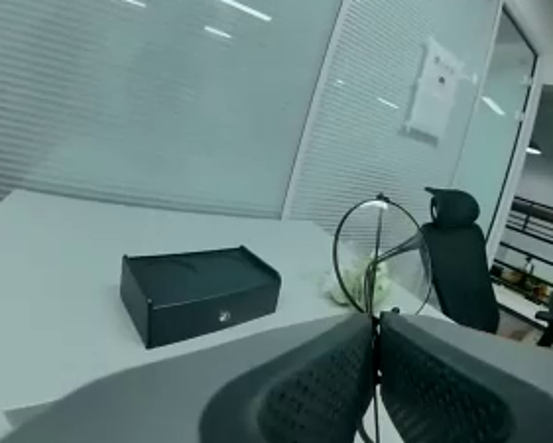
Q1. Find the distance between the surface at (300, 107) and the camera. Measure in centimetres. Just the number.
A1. 109.9

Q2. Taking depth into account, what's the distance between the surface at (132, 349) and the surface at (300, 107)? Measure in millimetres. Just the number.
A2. 948

